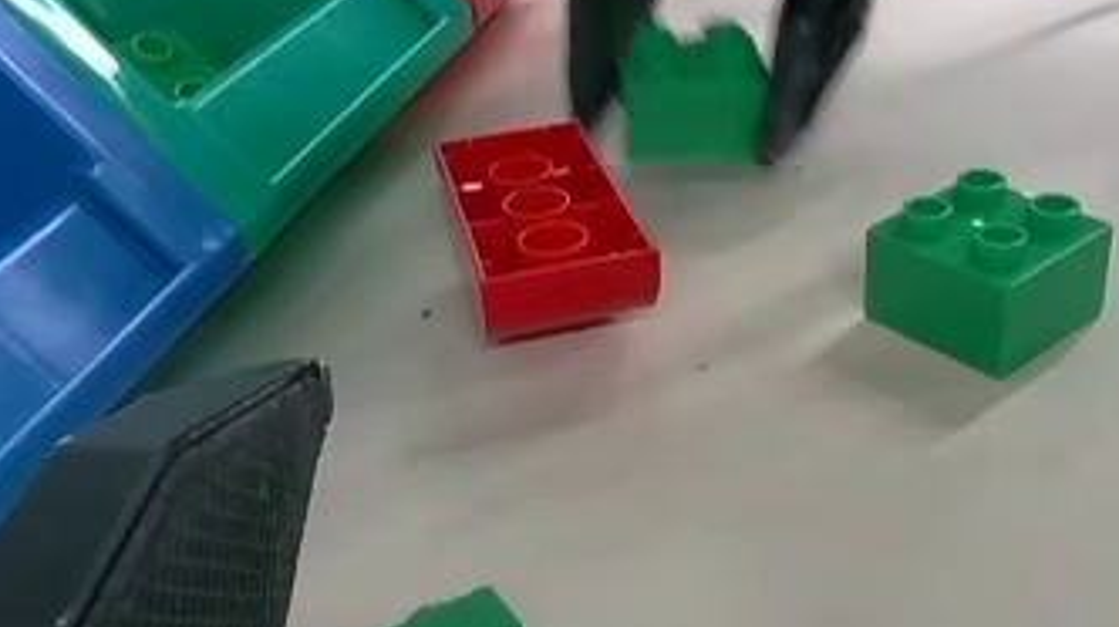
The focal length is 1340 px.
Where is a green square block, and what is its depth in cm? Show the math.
Pixel: (692, 92)
Opposite edges: (625, 94), (766, 94)
Span in the image = 766 - 625 = 141 px
Real span ≈ 3.1 cm
Distance from the camera = focal length × real span / span in the image = 1340 × 3.1 / 141 = 29.5 cm
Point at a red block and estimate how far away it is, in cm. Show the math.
Pixel: (557, 244)
Opposite edges: (465, 247), (625, 204)
Span in the image = √((625 - 465)² + (247 - 204)²) = 166 px
Real span ≈ 3.1 cm
Distance from the camera = focal length × real span / span in the image = 1340 × 3.1 / 166 = 25.0 cm
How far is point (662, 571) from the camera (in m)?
0.195
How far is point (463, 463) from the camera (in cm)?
22.0
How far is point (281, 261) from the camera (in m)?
0.283
